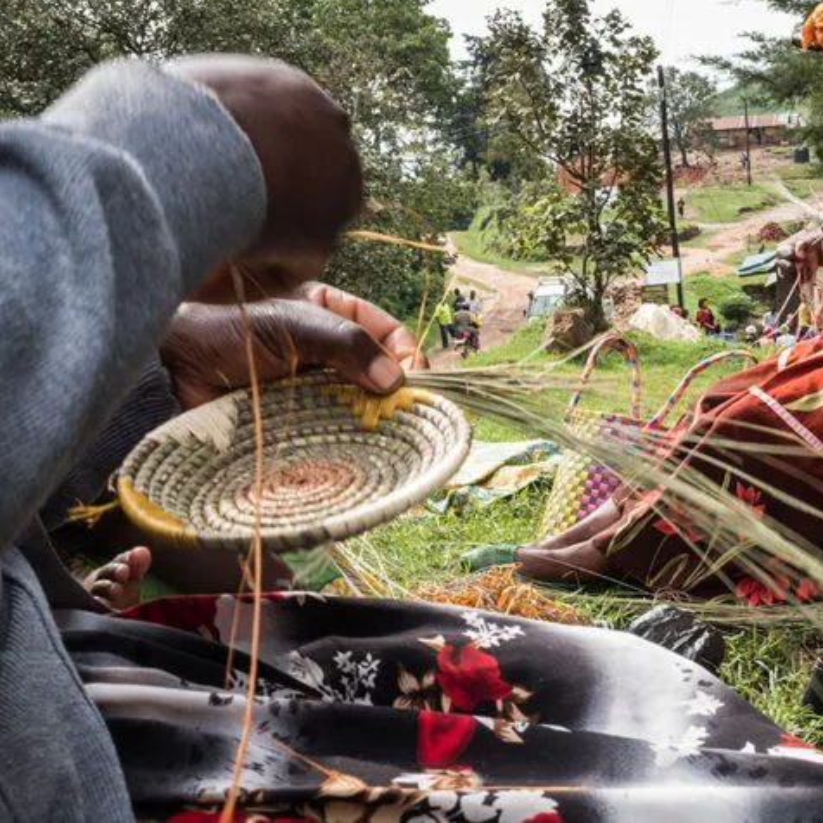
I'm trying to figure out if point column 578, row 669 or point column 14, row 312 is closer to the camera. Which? Point column 14, row 312
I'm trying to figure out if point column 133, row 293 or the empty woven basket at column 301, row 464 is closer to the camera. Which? Point column 133, row 293
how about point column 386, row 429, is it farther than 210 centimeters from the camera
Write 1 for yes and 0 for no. 0
